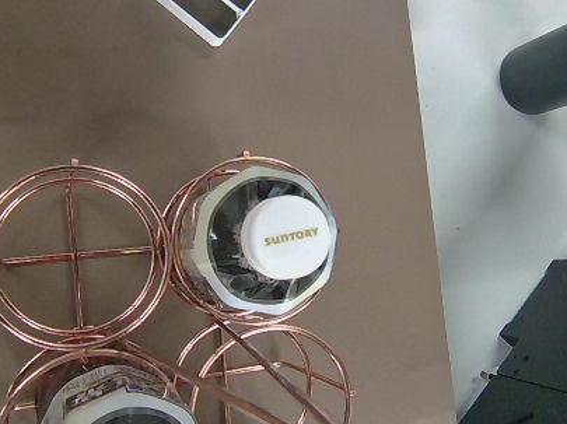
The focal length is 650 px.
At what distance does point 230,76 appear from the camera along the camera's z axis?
1.489 ft

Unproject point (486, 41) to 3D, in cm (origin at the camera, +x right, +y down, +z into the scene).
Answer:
(20.0, -16.9, 64.1)

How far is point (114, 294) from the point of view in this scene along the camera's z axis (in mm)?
419

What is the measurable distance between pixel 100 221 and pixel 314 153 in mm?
155

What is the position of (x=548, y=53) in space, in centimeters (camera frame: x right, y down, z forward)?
(23.7, -14.2, 58.1)

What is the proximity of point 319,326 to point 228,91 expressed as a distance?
6.95 inches

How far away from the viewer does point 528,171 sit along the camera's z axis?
0.645m

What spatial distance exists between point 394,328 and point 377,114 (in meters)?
0.160

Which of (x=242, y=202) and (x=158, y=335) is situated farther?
(x=158, y=335)

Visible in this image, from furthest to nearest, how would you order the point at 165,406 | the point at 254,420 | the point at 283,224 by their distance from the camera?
the point at 254,420
the point at 165,406
the point at 283,224

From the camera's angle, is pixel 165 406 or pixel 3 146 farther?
pixel 3 146

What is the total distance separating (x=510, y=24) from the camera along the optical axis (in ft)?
2.137

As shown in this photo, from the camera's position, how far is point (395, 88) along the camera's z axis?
492 millimetres

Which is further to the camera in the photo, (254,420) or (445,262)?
(445,262)

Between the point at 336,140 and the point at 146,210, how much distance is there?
14.6 cm

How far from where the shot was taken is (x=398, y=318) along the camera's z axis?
47.8 cm

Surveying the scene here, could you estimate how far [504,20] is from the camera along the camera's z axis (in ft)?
2.132

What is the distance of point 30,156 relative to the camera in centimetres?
41.0

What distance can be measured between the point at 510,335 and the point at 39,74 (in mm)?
460

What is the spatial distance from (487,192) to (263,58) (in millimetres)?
283

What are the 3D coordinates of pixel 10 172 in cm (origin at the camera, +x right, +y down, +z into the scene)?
(-16.7, -2.4, 40.5)

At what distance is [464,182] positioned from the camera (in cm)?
62.1

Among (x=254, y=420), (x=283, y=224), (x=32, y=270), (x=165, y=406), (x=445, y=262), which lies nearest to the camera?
(x=283, y=224)
